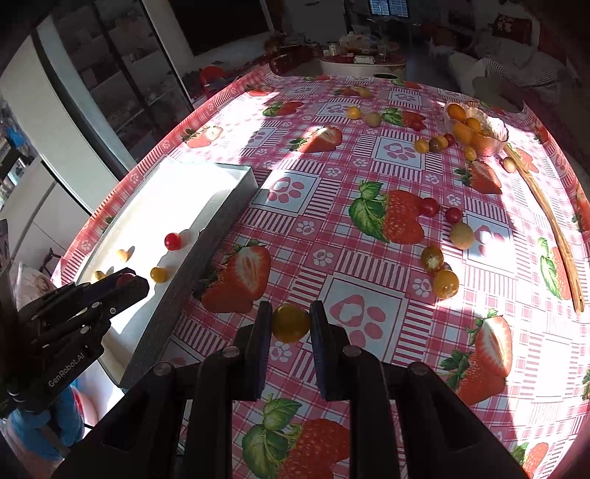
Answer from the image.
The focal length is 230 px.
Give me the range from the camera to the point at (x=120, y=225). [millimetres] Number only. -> 295
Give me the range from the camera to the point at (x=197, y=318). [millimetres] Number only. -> 205
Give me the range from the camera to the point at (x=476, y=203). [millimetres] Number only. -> 200
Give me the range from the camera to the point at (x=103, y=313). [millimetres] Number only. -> 116
